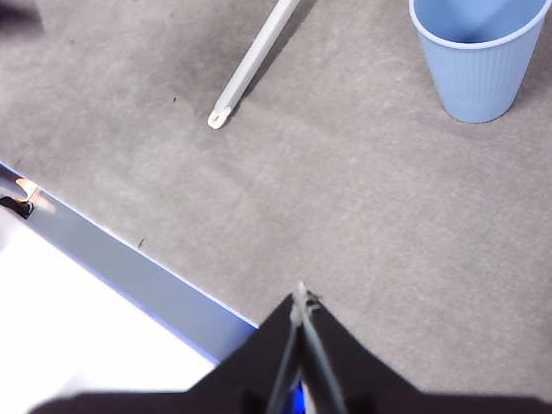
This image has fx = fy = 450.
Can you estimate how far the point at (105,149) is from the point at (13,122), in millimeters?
Straight line: 164 millimeters.
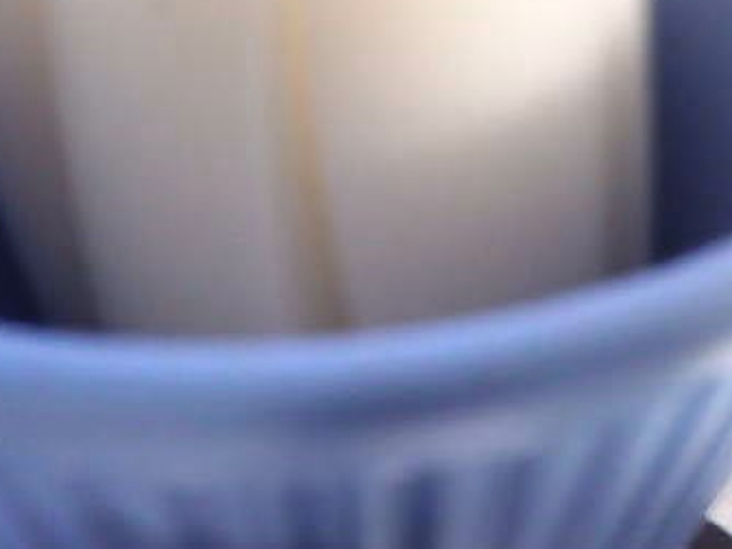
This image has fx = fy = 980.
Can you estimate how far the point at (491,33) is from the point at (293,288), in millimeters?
Straight line: 41 millimeters.
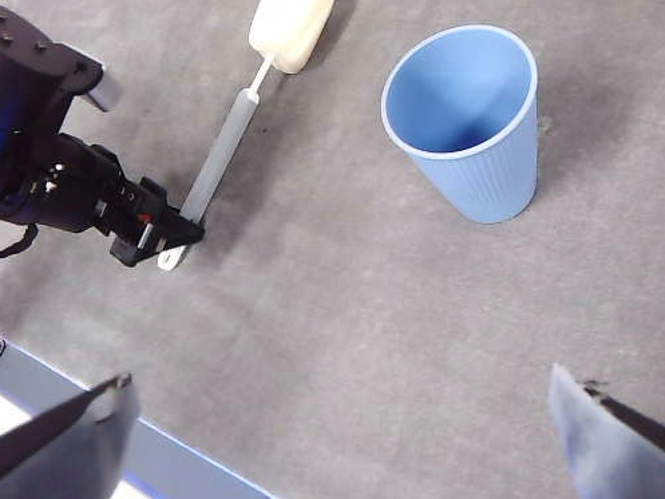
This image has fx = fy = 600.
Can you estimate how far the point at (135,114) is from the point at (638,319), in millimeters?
Straight line: 474 millimeters.
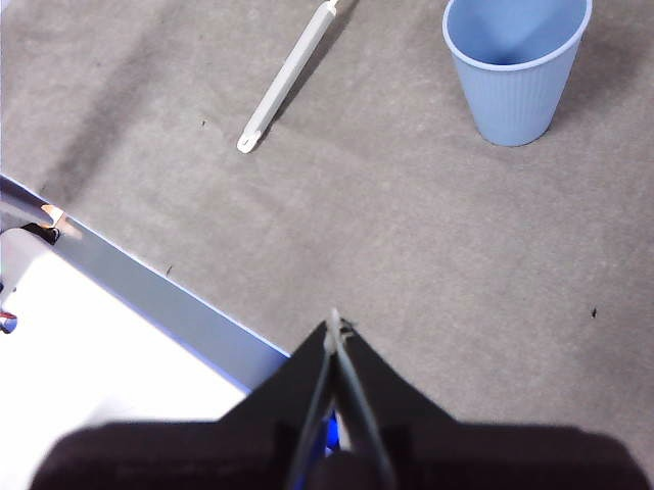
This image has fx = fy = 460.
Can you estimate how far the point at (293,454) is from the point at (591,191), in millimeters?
Straight line: 328 millimeters.
